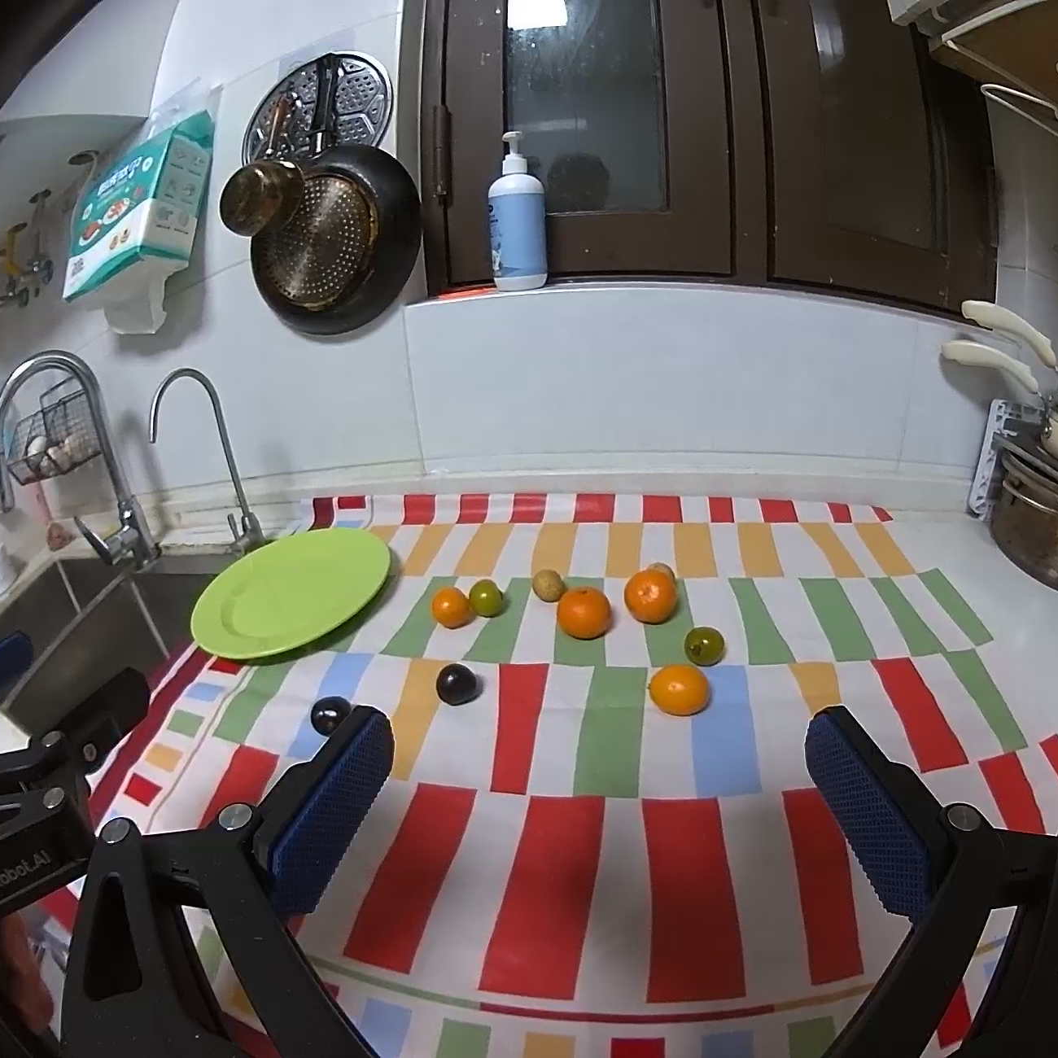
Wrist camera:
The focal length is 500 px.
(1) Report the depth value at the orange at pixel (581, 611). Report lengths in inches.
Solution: ~14.4 in.
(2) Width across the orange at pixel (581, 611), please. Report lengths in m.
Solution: ~0.040 m.
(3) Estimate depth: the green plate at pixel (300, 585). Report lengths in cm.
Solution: ~43.7 cm.
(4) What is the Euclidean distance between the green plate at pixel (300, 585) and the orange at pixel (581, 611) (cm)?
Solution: ~29.4 cm.
